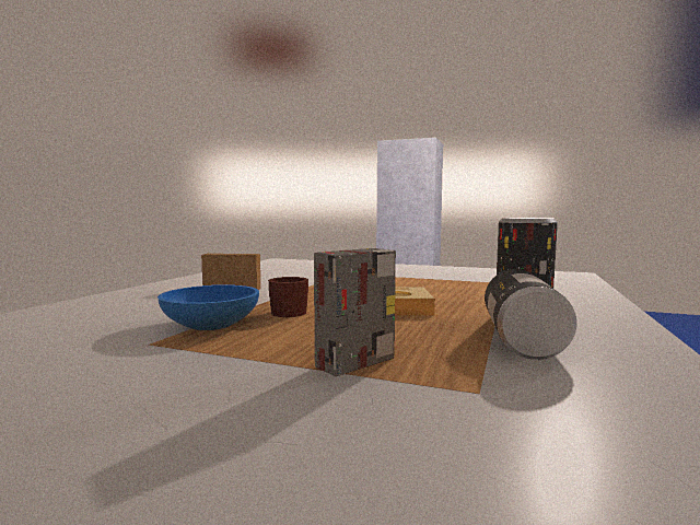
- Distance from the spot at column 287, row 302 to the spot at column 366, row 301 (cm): 19.6 centimetres
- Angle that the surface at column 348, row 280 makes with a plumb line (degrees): 0 deg
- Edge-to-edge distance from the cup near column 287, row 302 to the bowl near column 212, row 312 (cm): 2.0 centimetres
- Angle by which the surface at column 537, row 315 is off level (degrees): 90 deg
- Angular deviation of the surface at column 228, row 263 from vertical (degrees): 0 deg
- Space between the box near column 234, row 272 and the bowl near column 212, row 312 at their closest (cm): 15.6 centimetres
